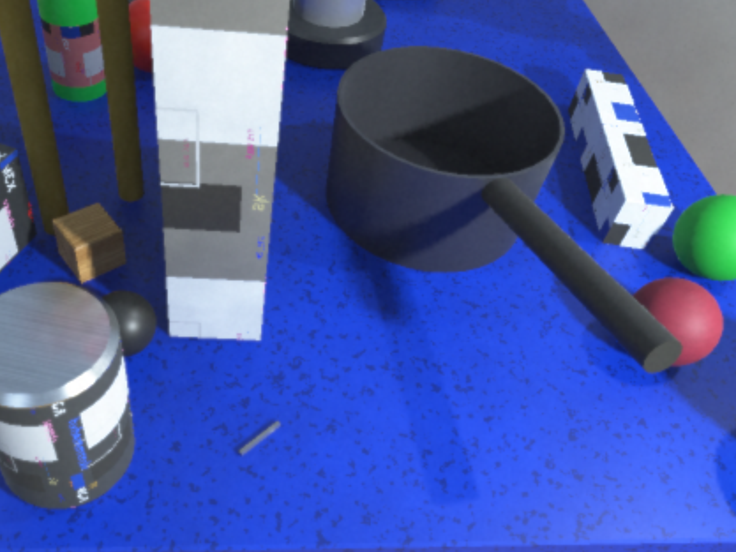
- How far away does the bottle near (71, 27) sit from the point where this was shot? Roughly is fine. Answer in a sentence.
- I'd say 58 cm.
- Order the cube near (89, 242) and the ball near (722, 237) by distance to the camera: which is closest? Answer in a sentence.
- The cube is nearer the lens.
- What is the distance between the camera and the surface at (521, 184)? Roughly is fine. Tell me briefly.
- About 50 cm.
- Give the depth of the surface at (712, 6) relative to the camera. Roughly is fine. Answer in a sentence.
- It's roughly 105 cm from the lens.
